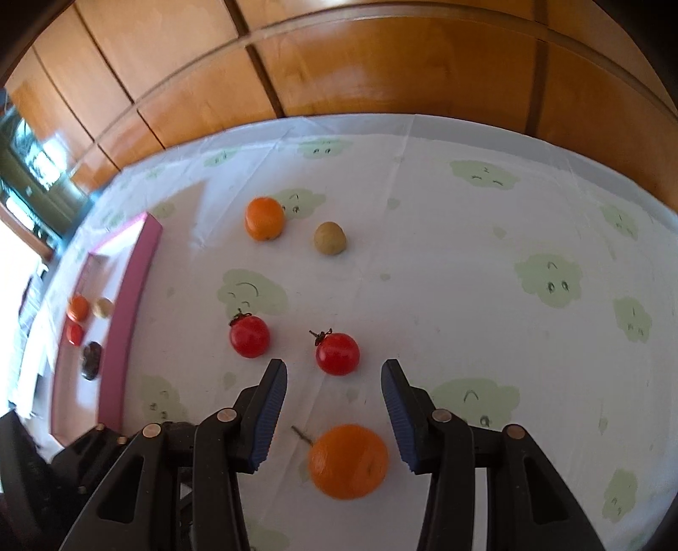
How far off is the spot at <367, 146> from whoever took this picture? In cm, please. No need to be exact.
25
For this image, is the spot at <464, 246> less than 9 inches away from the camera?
Yes
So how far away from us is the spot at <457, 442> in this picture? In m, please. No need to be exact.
0.06
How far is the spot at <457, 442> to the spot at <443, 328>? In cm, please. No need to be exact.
10
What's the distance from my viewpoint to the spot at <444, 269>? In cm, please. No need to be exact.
17
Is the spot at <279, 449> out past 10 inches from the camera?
No
